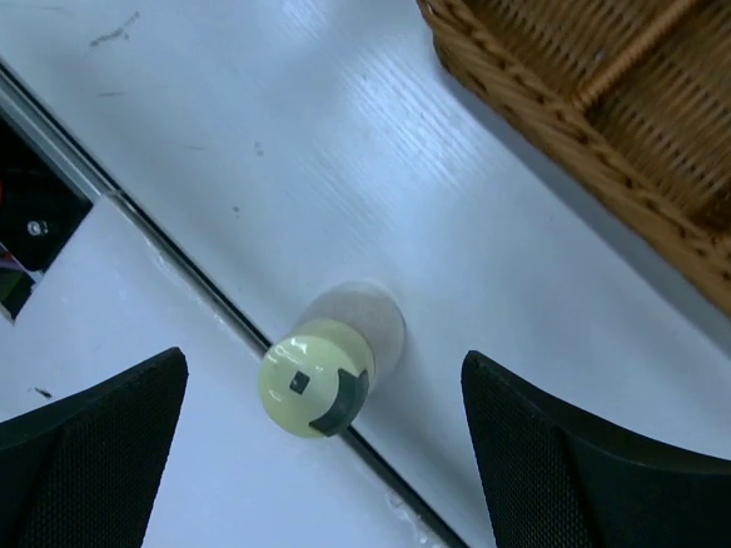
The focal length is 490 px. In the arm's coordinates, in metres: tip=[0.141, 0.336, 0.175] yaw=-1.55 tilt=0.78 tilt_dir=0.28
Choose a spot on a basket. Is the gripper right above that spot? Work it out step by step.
Basket: at (623, 61)
Spot straight below the gripper: (395, 297)
Offset right in the image ~ 0.102 m
Offset up in the image ~ 0.110 m
Image right, in the arm's axes = (cos(yaw), sin(yaw)) = (cos(-1.55), sin(-1.55)) = (0.021, -1.000)
Image up, in the arm's axes = (-sin(yaw), cos(yaw)) = (1.000, 0.021)
Move = offset right * image right + offset up * image up = 0.102 * (0.021, -1.000) + 0.110 * (1.000, 0.021) = (0.112, -0.100) m
New position = tip + move = (0.141, 0.336) + (0.112, -0.100) = (0.253, 0.236) m
Length of the move = sqrt(0.112**2 + (-0.100)**2) = 0.150 m
Lined up (within 0.02 m)? 0.150 >= 0.02, so no
